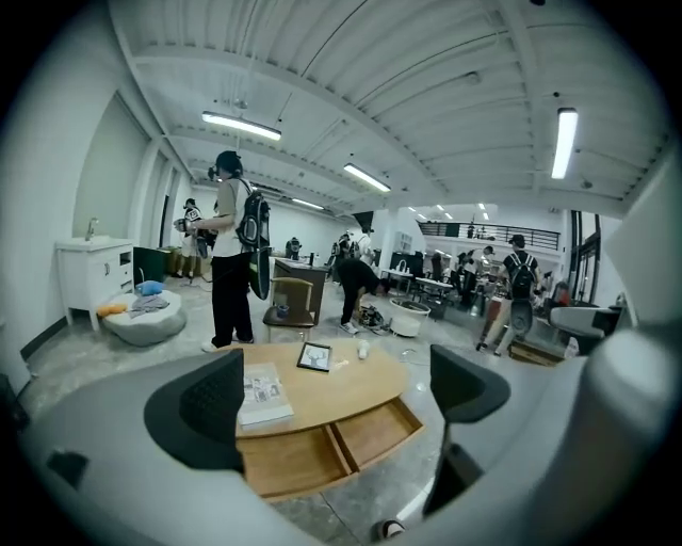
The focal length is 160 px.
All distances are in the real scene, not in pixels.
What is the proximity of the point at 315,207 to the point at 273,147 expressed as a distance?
2.638 m

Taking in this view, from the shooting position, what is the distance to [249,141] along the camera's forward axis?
2.366 m

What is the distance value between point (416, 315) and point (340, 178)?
11.258ft

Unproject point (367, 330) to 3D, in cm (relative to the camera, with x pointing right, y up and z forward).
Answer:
(37.9, -82.8, 218.1)

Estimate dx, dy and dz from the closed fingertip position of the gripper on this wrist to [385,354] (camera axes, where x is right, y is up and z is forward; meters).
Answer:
(0.267, -0.455, 0.792)

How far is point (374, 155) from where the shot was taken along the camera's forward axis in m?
2.510

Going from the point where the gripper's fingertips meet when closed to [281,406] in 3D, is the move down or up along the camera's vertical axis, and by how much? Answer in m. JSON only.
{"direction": "down", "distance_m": 0.388}

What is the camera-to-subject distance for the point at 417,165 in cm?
231.2

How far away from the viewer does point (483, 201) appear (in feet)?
8.291

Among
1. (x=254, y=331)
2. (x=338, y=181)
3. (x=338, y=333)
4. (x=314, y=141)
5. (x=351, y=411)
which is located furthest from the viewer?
(x=338, y=181)

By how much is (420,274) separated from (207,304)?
447.1 cm

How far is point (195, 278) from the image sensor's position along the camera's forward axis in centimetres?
273.8

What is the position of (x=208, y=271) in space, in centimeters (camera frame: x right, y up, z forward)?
(-342.7, -0.1, 351.9)

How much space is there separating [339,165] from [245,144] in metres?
1.962

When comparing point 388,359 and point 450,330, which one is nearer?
point 388,359

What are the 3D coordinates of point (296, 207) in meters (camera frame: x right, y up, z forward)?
(-1.412, 2.088, 4.967)

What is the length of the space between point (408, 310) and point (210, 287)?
11.076 ft

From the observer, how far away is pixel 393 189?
12.290 ft

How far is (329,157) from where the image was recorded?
284.2 centimetres

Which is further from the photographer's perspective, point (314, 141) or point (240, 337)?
point (314, 141)

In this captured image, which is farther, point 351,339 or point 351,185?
point 351,185

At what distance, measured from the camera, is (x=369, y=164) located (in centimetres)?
287.6

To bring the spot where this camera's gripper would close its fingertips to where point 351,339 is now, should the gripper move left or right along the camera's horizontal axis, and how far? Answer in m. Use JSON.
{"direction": "right", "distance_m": 0.065}

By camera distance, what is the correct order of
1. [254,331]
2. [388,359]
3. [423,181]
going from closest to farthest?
[388,359] → [254,331] → [423,181]

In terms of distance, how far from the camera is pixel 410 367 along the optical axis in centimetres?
145.0

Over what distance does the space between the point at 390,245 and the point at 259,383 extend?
4.498 meters

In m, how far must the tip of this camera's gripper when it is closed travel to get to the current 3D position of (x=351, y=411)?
0.593
